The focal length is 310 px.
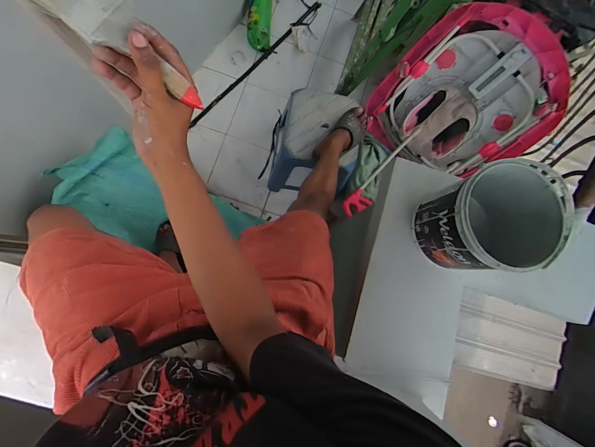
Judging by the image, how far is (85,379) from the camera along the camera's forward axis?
0.455m

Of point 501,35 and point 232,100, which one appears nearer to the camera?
point 501,35

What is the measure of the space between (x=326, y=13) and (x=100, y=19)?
5.751 ft

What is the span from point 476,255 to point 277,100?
138.7 centimetres

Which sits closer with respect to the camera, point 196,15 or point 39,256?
point 39,256

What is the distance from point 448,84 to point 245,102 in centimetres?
95.5

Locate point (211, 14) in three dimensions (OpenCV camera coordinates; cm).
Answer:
(-40.2, -97.4, 147.2)

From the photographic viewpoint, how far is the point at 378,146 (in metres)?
1.402

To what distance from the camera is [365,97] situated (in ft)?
4.523

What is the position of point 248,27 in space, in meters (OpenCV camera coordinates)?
(-0.242, -0.976, 1.566)

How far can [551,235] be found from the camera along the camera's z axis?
57.9 centimetres

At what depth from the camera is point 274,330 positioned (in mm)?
379

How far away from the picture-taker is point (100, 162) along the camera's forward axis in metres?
1.000

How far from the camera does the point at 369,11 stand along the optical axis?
1.537m

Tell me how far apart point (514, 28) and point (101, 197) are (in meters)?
1.499

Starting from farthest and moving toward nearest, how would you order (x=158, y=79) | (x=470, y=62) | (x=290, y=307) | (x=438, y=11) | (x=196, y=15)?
(x=196, y=15) → (x=470, y=62) → (x=438, y=11) → (x=290, y=307) → (x=158, y=79)

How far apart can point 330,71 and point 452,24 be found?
65.6cm

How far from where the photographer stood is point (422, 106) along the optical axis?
52.53 inches

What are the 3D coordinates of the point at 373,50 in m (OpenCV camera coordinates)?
(0.290, -0.659, 1.198)

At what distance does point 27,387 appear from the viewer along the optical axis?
0.565 m

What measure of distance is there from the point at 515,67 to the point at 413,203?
0.871m

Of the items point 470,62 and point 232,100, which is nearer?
point 470,62

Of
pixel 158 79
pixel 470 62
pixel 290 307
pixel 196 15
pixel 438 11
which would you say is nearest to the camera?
pixel 158 79
